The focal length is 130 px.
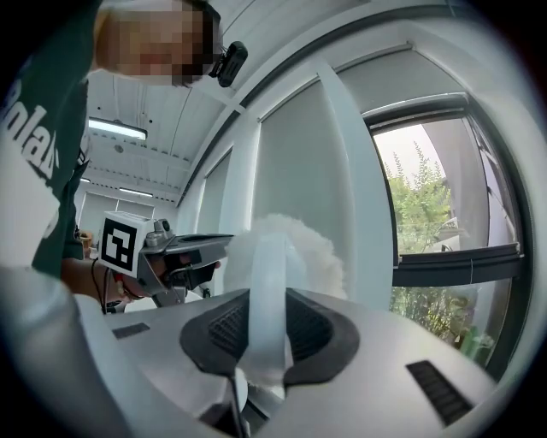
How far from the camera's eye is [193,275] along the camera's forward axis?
18.9 centimetres

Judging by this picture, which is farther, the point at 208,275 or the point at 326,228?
the point at 326,228

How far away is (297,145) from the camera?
0.785 metres

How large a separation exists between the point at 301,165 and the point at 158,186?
14.119 ft

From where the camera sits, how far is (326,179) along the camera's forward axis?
60.7 centimetres

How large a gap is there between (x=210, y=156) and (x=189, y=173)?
1.006m

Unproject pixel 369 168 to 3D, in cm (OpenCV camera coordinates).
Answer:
(28.8, -16.2, 32.2)

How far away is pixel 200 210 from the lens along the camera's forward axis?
83.52 inches

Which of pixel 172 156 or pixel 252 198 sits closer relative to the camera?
pixel 252 198

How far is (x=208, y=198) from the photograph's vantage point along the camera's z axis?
192.5 centimetres

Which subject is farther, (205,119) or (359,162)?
(205,119)

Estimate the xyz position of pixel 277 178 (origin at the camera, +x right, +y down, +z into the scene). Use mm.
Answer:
(23, -308, 873)

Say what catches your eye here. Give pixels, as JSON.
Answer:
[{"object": "pale plastic handle", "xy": [268, 312]}]

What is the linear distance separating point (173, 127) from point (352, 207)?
2559 mm

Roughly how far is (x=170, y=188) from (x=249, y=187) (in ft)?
12.275

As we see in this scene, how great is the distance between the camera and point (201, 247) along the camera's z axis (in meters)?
0.158

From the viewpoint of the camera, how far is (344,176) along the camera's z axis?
0.543 meters

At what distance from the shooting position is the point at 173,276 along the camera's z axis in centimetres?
16.0
